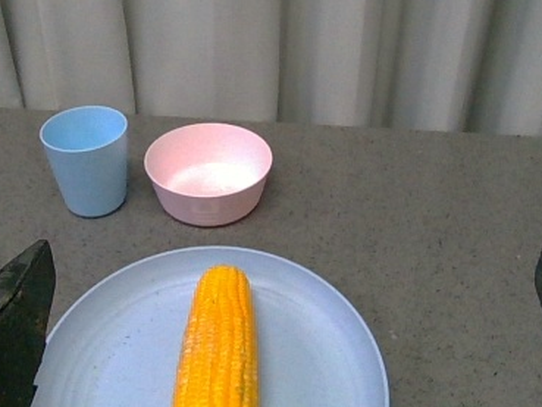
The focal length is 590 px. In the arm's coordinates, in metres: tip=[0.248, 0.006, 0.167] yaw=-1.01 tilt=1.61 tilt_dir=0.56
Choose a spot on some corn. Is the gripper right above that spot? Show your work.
Corn: at (216, 366)
Going straight down, the gripper lands: below the picture
Offset right in the picture ≈ -0.027 m
Offset up in the picture ≈ 0.162 m
Picture right, in the arm's axes = (cos(yaw), sin(yaw)) = (cos(-1.01), sin(-1.01)) = (0.532, -0.847)
Picture up, in the arm's axes = (-sin(yaw), cos(yaw)) = (0.847, 0.532)
Move = offset right × picture right + offset up × picture up = -0.027 × (0.532, -0.847) + 0.162 × (0.847, 0.532) = (0.123, 0.109) m
Target = tip + move = (0.248, 0.006) + (0.123, 0.109) = (0.371, 0.115) m
Length of the move = √(0.123² + 0.109²) = 0.164 m
Lined up (within 0.02 m)? 0.164 ≥ 0.02, so no
